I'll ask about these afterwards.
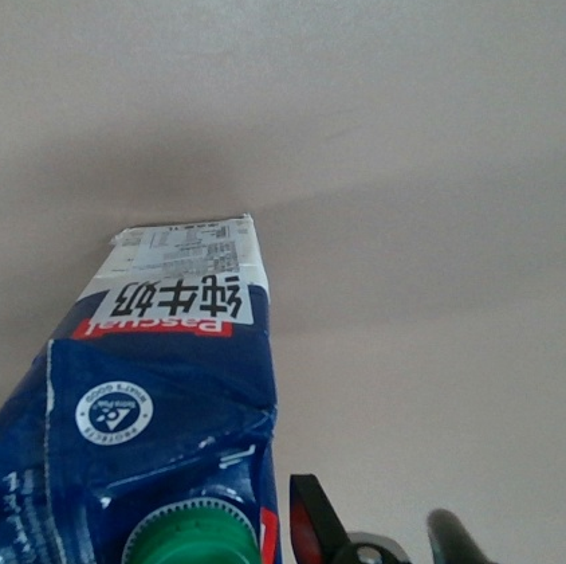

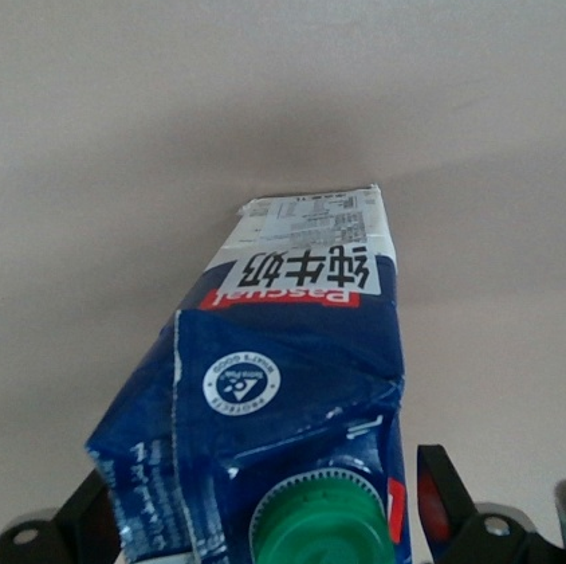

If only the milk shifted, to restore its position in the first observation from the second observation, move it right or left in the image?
Left.
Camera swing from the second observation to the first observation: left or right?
Right.
